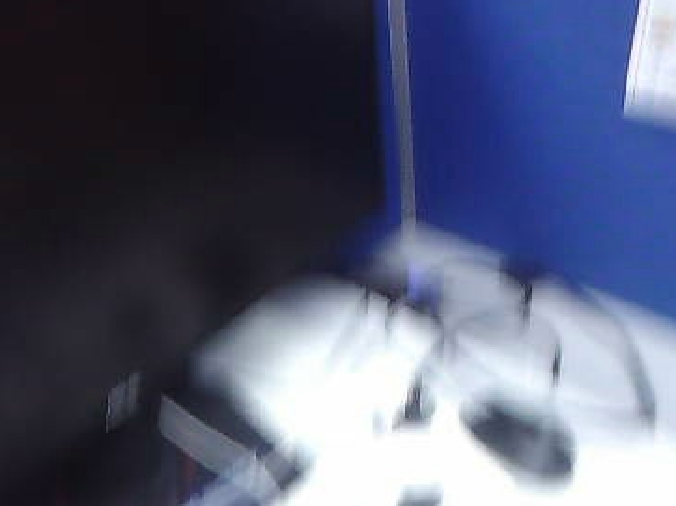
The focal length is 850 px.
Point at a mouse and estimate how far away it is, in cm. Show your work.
Location: (533, 445)
Edge pixels: (470, 429), (573, 455)
Size in the image = √((573 - 470)² + (455 - 429)²) = 106 px
Real size ≈ 8.6 cm
Depth = focal length × real size / size in the image = 850 × 8.6 / 106 = 69.0 cm
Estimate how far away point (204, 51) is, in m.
0.554
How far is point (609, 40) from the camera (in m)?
0.764
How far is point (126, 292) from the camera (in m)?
0.593
